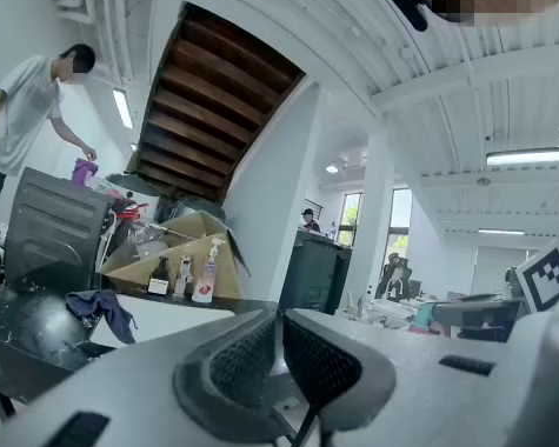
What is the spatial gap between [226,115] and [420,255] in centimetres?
569.2

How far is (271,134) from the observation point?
1.93 meters

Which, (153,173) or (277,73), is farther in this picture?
(153,173)

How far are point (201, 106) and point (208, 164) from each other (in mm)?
697

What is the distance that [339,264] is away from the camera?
5.468ft

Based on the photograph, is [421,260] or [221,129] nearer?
[221,129]

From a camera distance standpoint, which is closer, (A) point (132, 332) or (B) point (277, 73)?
(A) point (132, 332)

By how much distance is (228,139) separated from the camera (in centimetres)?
192.7

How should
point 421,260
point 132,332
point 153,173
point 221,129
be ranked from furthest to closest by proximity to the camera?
point 421,260 → point 153,173 → point 221,129 → point 132,332

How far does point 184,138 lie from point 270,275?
1773 millimetres

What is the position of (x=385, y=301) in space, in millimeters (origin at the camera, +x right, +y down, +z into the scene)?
(1162, 853, 1694)

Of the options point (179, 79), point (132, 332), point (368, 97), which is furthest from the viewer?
point (368, 97)

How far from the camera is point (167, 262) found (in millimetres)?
582

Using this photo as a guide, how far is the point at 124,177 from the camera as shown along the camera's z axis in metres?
1.09

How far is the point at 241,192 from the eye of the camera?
6.875 feet

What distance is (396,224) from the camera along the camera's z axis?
16.032 feet

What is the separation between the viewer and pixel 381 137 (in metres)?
1.68

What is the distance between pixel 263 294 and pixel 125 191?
1300 mm

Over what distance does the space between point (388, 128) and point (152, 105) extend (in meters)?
2.52

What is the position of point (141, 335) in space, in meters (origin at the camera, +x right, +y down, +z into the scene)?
(-0.461, 0.380, 0.443)

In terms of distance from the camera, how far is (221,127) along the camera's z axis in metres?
1.73

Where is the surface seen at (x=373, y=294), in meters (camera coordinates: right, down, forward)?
(0.836, 0.628, 1.412)

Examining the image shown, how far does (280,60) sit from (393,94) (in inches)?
43.47
